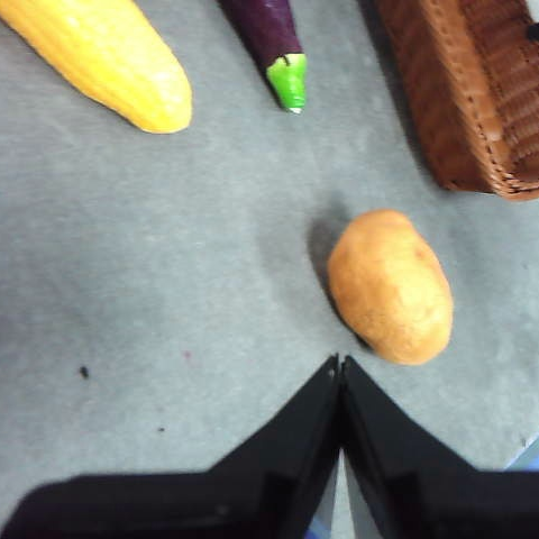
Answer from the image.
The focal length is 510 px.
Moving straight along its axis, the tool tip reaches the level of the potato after 13.2 centimetres.
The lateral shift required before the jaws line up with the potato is 2.7 centimetres to the right.
